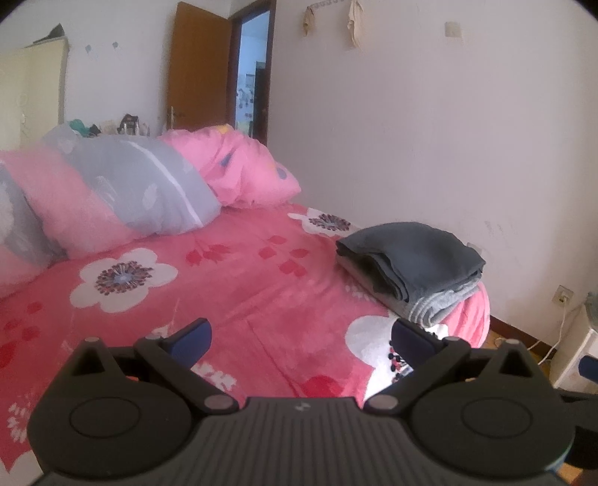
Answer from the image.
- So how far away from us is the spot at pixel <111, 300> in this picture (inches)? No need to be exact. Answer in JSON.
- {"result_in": 17}
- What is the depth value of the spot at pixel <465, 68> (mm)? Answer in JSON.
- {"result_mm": 958}
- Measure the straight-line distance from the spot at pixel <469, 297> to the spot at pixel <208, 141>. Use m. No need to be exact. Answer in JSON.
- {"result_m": 0.82}
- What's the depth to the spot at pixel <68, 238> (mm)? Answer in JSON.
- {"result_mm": 475}
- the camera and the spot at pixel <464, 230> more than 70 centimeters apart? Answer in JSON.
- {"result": true}
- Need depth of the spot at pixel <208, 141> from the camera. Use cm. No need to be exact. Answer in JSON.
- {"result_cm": 77}
